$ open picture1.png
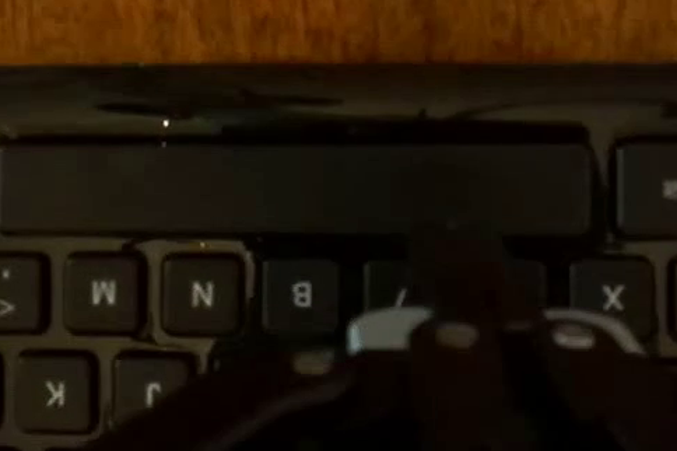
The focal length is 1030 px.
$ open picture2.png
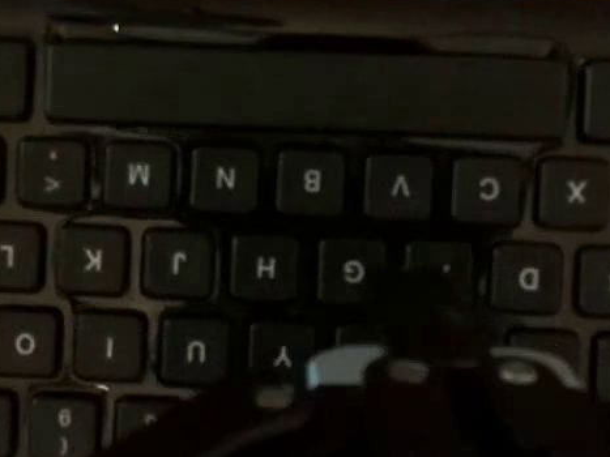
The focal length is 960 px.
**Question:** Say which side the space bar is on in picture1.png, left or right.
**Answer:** left

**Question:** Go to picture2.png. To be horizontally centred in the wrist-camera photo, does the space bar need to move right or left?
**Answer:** left

